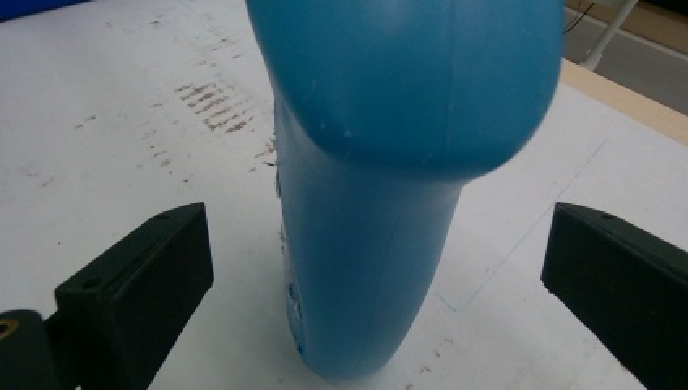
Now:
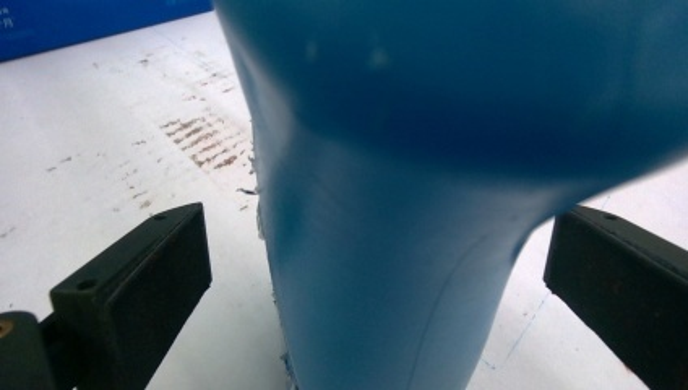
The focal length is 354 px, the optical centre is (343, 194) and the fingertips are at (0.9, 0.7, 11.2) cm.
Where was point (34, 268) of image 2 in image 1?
[74, 213]
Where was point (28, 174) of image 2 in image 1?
[58, 131]
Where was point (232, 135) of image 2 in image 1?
[242, 102]
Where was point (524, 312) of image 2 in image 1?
[486, 269]
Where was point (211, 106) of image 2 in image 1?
[221, 72]
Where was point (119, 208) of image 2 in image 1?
[142, 165]
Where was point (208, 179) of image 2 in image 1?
[220, 142]
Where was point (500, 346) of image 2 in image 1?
[461, 294]
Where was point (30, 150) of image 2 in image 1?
[56, 107]
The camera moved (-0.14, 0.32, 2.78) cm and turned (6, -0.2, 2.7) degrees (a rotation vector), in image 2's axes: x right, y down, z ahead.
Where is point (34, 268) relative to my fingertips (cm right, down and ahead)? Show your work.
In image 1: (74, 213)
Lens distortion: small
With the camera's turn undone = (74, 213) rotated by (-6, 0.2, -2.7) degrees = (75, 263)
Disparity in x = 75 − 34 = 41 px
Pixels from centre = 75 − 343 = -268 px
Depth = (focal length × move right − pixels from centre × move ahead) ÷ disparity = (354 × (-0.14) − (-268) × 2.78) ÷ 41 = (-49.56 − (-745.04)) ÷ 41 = 695.48 ÷ 41 = 17.0 cm
Right of the camera ≈ -15.0 cm
Down from the camera ≈ 3.6 cm
From the fingertips = (right, down, depth) − fingertips = (-15.0, 3.6, 17.0) − (0.9, 0.7, 11.2) = (-15.9, 2.9, 5.8) cm
Between the fingers? no
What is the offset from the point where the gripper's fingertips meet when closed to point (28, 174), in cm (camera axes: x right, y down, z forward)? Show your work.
In image 1: (58, 131)
Lens distortion: small
With the camera's turn undone = (58, 131) rotated by (-6, 0.2, -2.7) degrees = (61, 182)
Disparity in x = 61 − 28 = 33 px
Pixels from centre = 61 − 343 = -282 px
Depth = (focal length × move right − pixels from centre × move ahead) ÷ disparity = (354 × (-0.14) − (-282) × 2.78) ÷ 33 = (-49.56 − (-783.96)) ÷ 33 = 734.4 ÷ 33 = 22.3 cm
Right of the camera ≈ -20.1 cm
Down from the camera ≈ -1.3 cm
From the fingertips = (right, down, depth) − fingertips = (-20.1, -1.3, 22.3) − (0.9, 0.7, 11.2) = (-21.0, -2.0, 11.1) cm
Between the fingers? no
